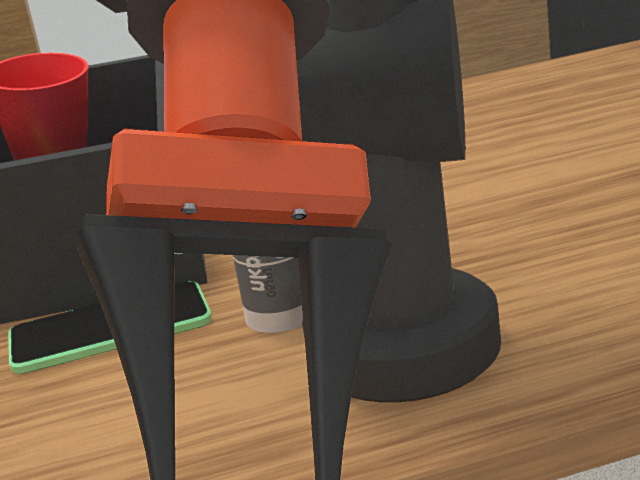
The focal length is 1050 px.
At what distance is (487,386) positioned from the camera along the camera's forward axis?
2.033ft

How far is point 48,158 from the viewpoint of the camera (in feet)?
2.492

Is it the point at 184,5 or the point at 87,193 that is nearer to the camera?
the point at 184,5

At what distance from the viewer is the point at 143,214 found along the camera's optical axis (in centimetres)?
32.0

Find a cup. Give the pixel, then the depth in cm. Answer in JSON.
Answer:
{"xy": [45, 107], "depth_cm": 90.5}

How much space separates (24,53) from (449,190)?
334.6 cm

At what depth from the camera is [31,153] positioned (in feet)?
3.059

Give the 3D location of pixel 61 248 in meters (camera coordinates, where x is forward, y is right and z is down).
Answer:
(0.783, -0.192, 0.006)

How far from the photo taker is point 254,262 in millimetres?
701

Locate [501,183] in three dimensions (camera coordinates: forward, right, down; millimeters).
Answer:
(912, 157, -49)

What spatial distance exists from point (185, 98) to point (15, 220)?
472 millimetres

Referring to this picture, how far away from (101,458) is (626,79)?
2.492 ft

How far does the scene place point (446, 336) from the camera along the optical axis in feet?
2.001

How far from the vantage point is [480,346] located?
2.034ft

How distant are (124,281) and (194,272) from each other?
1.641ft

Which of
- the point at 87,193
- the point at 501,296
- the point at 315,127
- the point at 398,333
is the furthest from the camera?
the point at 87,193

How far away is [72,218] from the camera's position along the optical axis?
2.544ft

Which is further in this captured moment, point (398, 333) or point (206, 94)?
point (398, 333)
